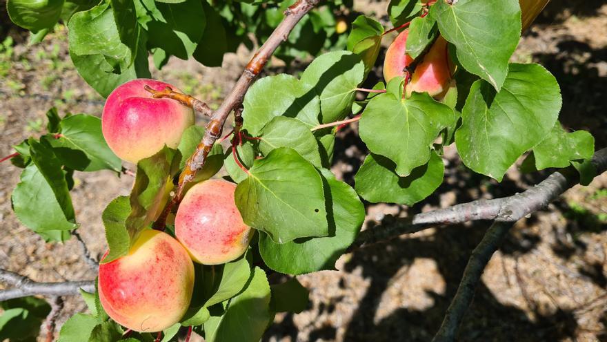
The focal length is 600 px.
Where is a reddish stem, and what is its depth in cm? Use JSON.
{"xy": [336, 123], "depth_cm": 34.0}
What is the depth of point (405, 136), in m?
0.314
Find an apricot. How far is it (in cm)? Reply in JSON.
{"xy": [147, 283], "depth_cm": 29.8}
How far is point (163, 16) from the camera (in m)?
0.398
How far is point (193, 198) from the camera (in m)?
0.312
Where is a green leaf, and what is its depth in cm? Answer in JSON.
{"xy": [508, 119], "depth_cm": 31.6}
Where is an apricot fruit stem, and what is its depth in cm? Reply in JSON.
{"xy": [181, 99], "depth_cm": 32.7}
